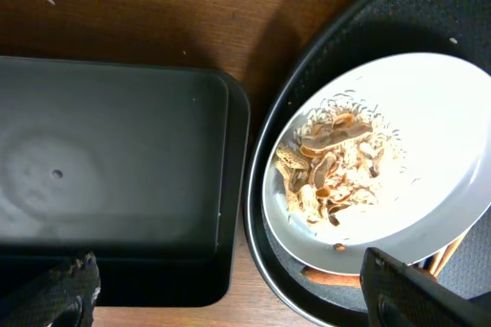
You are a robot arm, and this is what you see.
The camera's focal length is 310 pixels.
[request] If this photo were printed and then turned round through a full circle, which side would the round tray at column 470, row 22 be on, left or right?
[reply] right
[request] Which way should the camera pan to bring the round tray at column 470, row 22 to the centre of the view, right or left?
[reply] right
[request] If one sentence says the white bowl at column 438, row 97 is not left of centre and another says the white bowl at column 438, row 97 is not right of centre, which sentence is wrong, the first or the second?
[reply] the second
